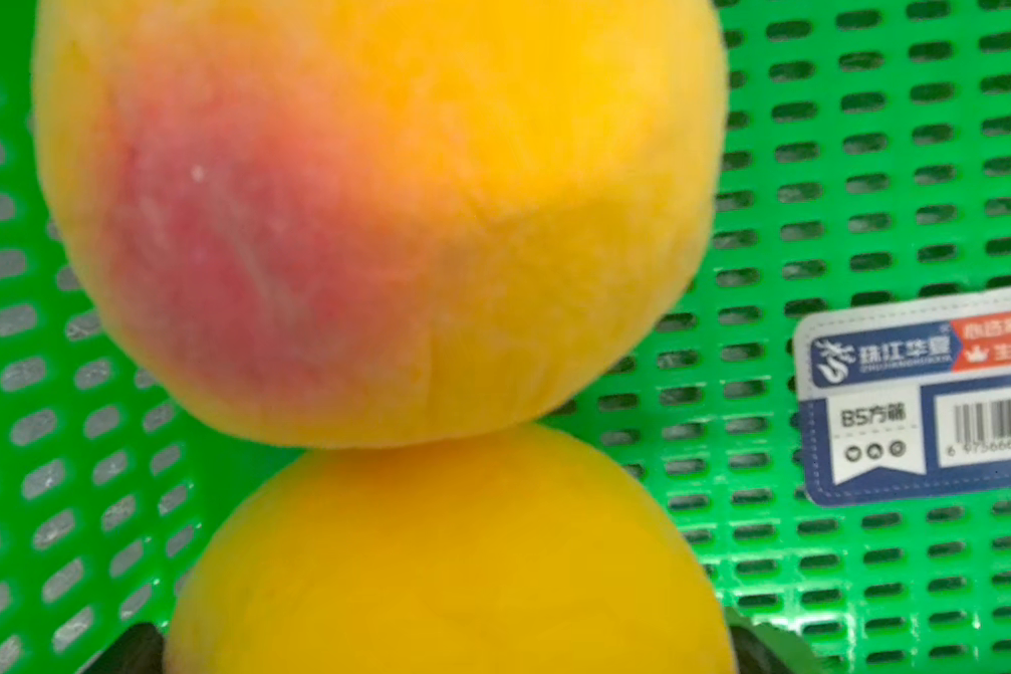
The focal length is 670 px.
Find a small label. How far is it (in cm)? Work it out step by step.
Position in the image: (956, 396)
Edge pixels: (949, 298), (972, 489)
Size in pixels = √((972 - 949)² + (489 - 298)²) = 192 px
Physical size ≈ 3.4 cm
Distance = focal length × physical size / size in pixels = 670 × 3.4 / 192 = 11.9 cm
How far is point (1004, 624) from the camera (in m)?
0.127
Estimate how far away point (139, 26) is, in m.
0.056
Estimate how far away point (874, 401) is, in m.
0.123
